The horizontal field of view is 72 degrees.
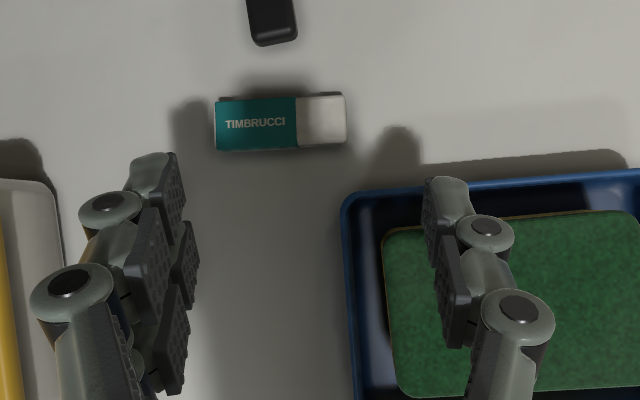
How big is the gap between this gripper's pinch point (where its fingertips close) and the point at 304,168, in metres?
0.070

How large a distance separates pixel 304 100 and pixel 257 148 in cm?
3.1

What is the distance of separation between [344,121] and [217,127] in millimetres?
59

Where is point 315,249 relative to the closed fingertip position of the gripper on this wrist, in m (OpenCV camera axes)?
(0.002, 0.019, 0.066)

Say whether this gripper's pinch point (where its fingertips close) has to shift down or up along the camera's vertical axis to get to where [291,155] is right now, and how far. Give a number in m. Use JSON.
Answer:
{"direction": "up", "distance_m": 0.026}

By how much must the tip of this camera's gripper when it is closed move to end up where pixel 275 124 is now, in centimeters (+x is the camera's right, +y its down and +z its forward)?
(-1.6, -3.9, 5.7)

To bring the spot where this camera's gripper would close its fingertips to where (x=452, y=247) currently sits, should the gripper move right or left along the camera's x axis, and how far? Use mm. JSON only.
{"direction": "right", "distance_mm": 39}

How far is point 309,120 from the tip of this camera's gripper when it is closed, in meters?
0.069

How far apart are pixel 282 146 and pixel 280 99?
0.070ft

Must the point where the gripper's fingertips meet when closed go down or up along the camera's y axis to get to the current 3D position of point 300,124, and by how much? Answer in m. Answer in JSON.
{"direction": "up", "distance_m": 0.039}

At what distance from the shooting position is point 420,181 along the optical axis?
20.7 centimetres

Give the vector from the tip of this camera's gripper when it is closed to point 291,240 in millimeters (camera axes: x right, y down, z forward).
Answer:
(-9, 15, 67)

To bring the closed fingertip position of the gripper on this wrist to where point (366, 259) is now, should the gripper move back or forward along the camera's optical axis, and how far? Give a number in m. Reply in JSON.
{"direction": "forward", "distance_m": 0.060}

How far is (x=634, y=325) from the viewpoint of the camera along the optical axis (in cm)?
16.2

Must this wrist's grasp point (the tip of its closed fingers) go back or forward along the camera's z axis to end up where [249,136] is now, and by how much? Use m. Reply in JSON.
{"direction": "forward", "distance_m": 0.058}

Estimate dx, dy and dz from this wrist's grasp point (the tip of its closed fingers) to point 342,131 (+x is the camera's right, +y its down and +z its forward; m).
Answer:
(0.015, -0.036, 0.054)

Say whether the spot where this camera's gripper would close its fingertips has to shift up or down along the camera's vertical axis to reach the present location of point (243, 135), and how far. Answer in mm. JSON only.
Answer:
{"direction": "up", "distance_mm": 35}

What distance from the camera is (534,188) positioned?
7.74 inches

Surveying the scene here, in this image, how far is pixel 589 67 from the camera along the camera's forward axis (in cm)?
19.9

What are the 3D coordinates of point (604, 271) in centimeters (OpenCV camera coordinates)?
(10.5, 2.6, 16.3)
